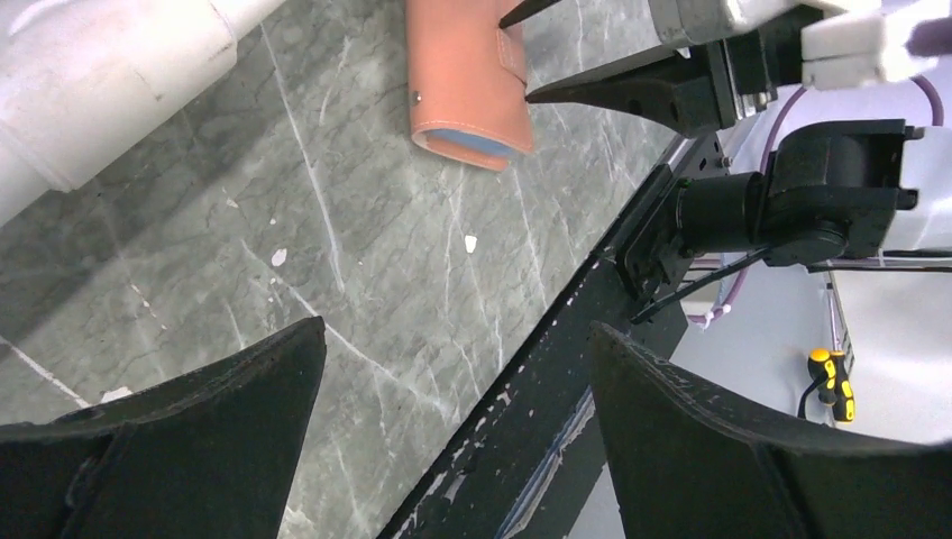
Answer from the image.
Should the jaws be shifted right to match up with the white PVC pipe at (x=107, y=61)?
No.

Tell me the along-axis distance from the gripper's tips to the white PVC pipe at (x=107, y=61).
It's 1.4 inches.

